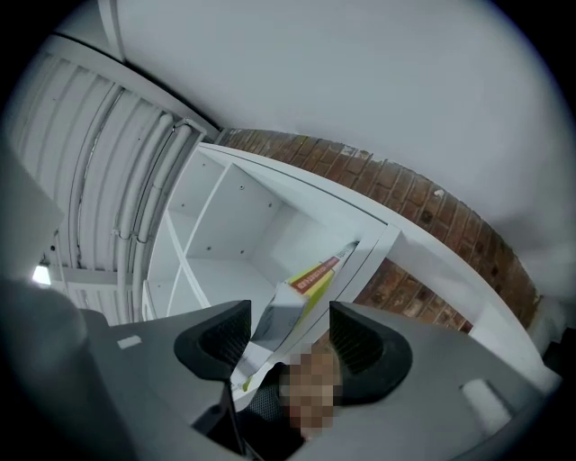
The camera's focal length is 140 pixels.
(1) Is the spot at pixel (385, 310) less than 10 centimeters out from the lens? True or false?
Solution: False
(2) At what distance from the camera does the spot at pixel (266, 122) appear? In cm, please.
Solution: 59.0 centimeters
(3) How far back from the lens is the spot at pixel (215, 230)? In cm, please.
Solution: 35.5 centimeters
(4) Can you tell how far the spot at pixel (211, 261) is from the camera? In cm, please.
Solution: 37.4 centimeters
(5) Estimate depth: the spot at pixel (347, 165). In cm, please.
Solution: 45.8 centimeters
